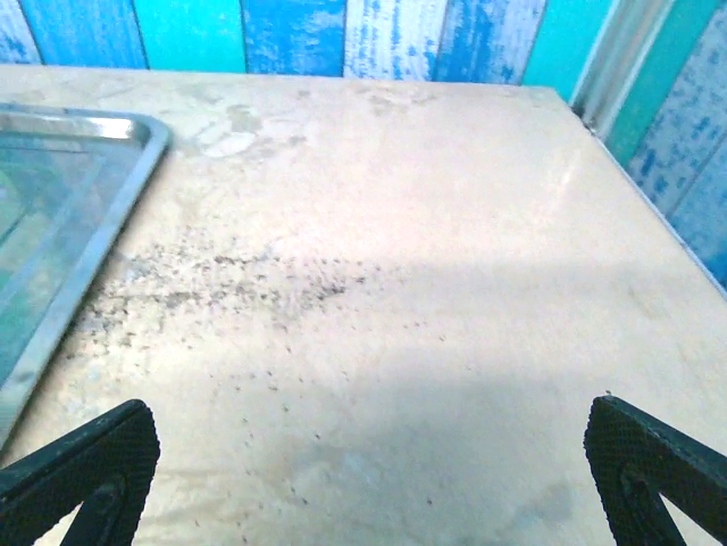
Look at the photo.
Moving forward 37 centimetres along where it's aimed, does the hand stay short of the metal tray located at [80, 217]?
No.
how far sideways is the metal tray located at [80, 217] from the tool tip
17.9 centimetres to the left.
